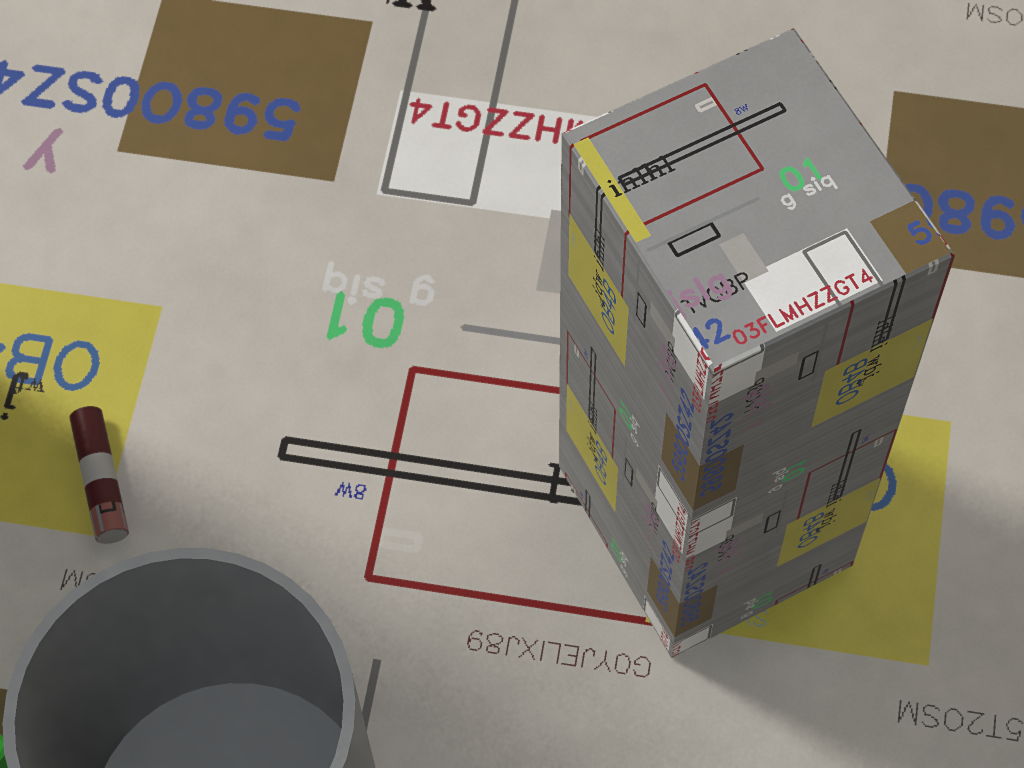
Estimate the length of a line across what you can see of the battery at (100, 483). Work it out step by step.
Real span ~ 4.5 cm
Opposite edges: (84, 407), (113, 542)
Apparent span = sqrt((113 - 84)**2 + (542 - 407)**2) = 138 px
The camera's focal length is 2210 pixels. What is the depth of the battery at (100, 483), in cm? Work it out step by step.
Depth = focal length * real span / apparent span = 2210 * 4.5 / 138 = 72.1 cm
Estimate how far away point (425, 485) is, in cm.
69.4
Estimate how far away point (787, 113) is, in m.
0.524
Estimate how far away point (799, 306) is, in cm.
50.1
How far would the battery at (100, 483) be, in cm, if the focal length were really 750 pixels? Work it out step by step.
Depth = focal length * real span / apparent span = 750 * 4.5 / 138 = 24.5 cm
